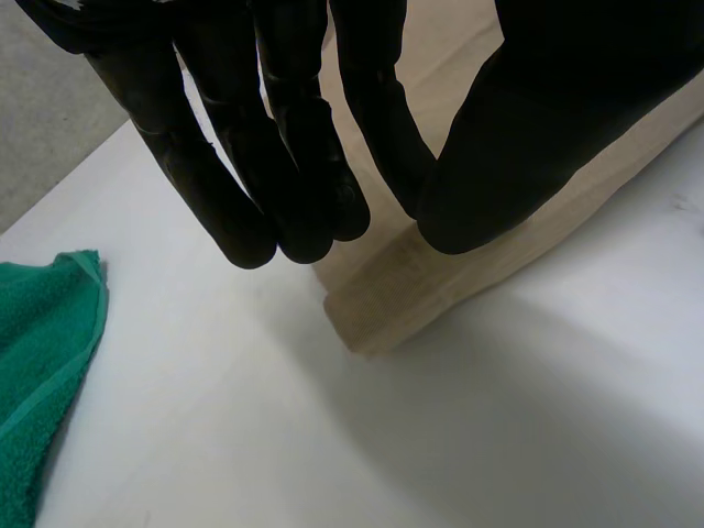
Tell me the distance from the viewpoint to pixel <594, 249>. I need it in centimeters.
16 cm
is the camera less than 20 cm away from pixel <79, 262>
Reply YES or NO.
NO
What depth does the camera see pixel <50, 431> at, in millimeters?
224 mm
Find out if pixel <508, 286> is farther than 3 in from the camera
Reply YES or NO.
YES
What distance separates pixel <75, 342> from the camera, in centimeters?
27 cm
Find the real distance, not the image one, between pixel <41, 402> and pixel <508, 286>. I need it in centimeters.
25 cm
